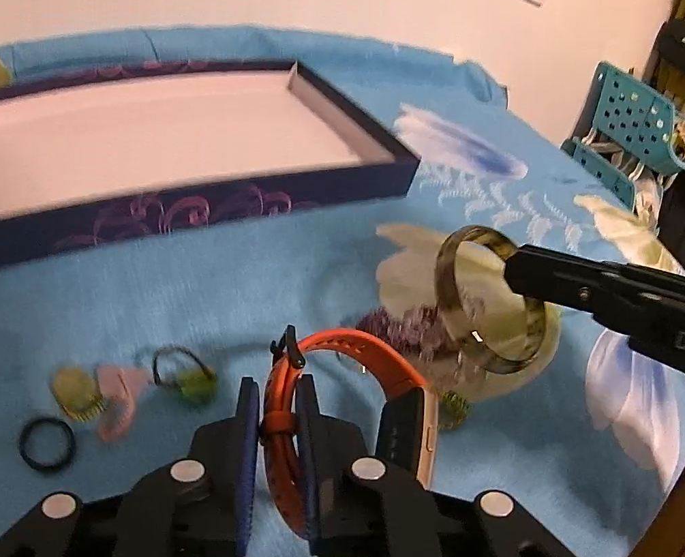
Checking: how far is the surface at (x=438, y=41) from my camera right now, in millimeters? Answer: Depth: 538 millimeters.
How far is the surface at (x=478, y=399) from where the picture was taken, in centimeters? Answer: Roughly 18.7 centimeters from the viewpoint.
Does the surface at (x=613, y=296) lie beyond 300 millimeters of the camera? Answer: No.
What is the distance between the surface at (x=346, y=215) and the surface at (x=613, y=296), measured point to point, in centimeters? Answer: Looks like 16.6 centimeters.
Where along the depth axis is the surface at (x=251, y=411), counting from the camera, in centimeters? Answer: Close to 10.2 centimeters.
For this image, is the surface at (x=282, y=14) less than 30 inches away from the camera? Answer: Yes.
